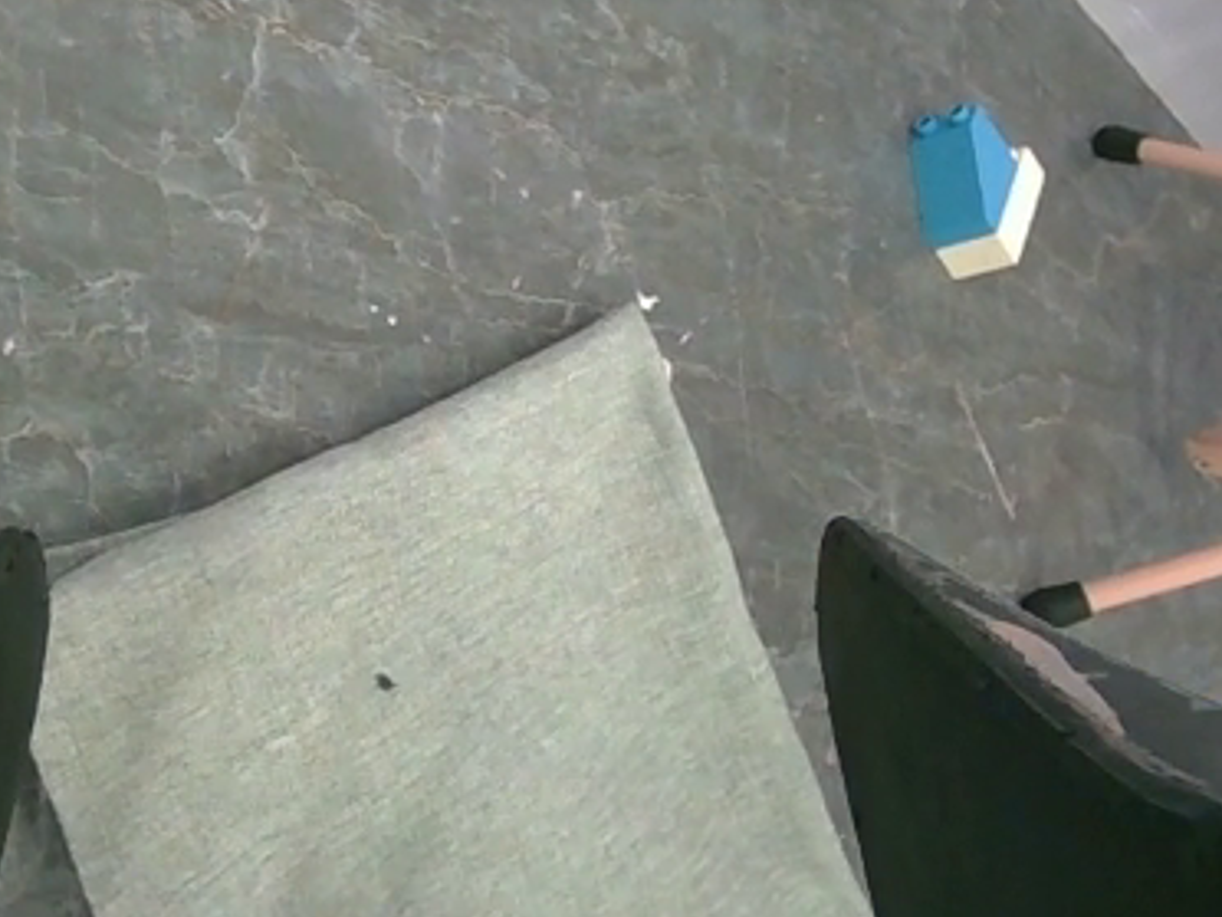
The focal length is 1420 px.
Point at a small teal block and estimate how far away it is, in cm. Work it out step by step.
Position in the image: (967, 162)
Opposite edges: (955, 111), (976, 237)
Apparent span = √((976 - 955)² + (237 - 111)²) = 128 px
Real span ≈ 5.7 cm
Distance = focal length · real span / apparent span = 1420 · 5.7 / 128 = 63.2 cm
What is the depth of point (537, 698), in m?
0.431
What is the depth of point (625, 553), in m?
0.454
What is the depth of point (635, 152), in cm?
51.5
